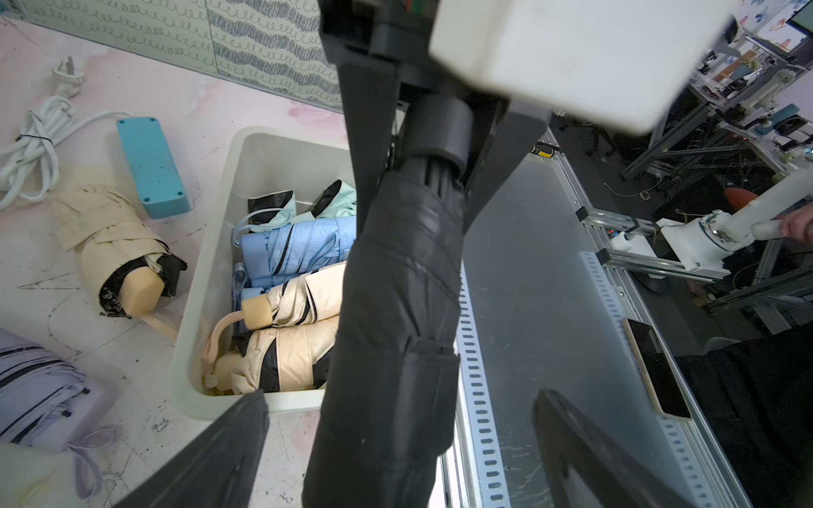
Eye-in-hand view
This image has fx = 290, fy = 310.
* **jaw tips to the folded beige umbrella at (112, 247) forward along the approach axis:** 20.7 cm.
* **the folded beige umbrella at (112, 247) lateral position vs fingertips:** Left 30.4 cm.
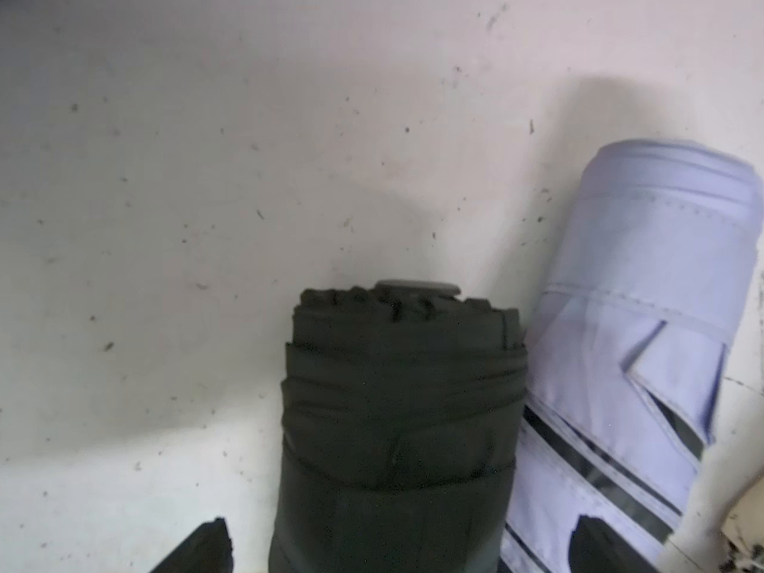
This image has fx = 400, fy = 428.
* **jaw tips to the black umbrella at (395, 404) forward along the approach axis:** 0.7 cm.
* **the lilac umbrella at (654, 291) lateral position vs fingertips:** Right 6.9 cm.
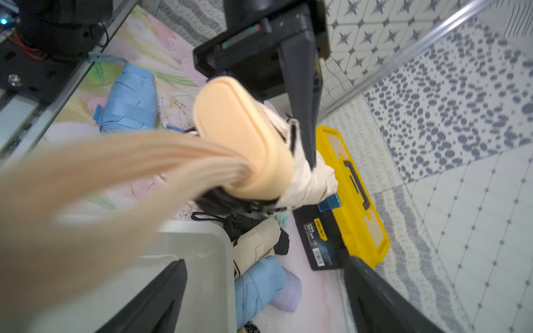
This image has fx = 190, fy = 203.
* **jaw tips to the yellow-and-black toolbox at (352, 188) forward along the approach axis:** 33.7 cm.
* **the yellow-and-black toolbox at (352, 188) lateral position vs fingertips:** Right 22.1 cm.
